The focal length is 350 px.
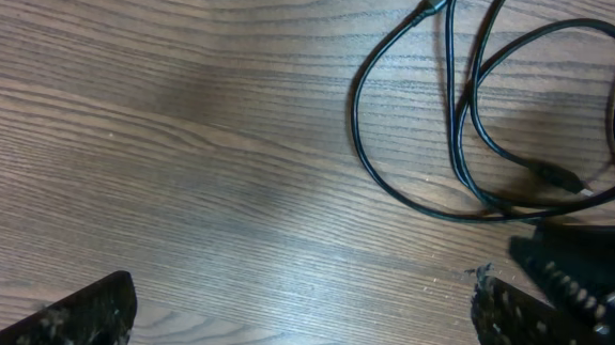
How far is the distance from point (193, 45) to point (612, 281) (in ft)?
0.89

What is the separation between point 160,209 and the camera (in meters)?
0.27

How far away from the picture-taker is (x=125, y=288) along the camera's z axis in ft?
0.30

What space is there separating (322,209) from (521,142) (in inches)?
6.07

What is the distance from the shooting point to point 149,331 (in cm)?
29.7

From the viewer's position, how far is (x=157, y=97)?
24.0cm

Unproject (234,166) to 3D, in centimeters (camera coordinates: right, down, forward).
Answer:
(-5.3, -0.5, 25.5)

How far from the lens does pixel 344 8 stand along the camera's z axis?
8.85 inches

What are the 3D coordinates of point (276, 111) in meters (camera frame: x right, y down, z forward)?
(-0.022, -0.043, 0.244)

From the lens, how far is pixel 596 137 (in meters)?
0.25

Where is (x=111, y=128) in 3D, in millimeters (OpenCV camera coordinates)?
(-140, -31, 247)

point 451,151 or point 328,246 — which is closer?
point 451,151

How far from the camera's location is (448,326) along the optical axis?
0.979 feet

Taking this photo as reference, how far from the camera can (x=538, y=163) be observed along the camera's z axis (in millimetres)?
257

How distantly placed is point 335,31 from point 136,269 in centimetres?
23.8

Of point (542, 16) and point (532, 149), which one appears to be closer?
point (542, 16)

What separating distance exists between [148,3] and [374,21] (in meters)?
0.15

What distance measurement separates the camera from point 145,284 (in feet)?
0.93

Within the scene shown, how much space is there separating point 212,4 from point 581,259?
263 mm

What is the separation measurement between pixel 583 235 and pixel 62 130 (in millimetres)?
357

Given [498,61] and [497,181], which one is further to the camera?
[497,181]
